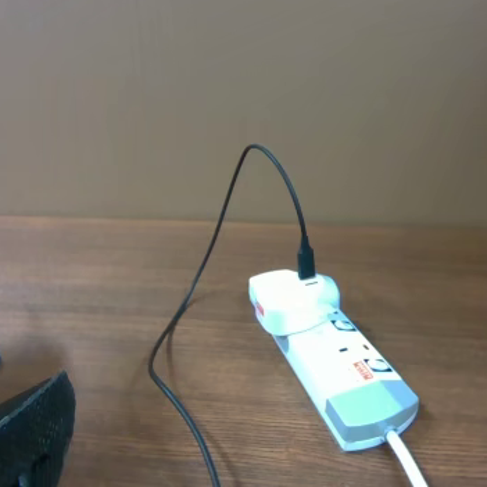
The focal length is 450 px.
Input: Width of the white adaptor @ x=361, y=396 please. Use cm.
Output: Approximately 6.3 cm
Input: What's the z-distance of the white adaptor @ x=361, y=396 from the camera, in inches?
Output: Approximately 12.4 in
